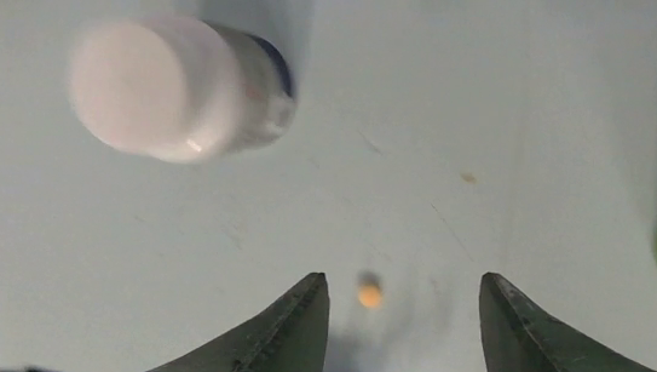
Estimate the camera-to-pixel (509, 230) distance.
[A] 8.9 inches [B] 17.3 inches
A
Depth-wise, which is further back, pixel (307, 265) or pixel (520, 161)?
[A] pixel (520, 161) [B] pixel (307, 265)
B
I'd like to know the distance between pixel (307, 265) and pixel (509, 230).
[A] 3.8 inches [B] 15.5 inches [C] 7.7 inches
A
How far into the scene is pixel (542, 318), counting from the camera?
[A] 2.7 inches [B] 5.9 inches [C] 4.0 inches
C
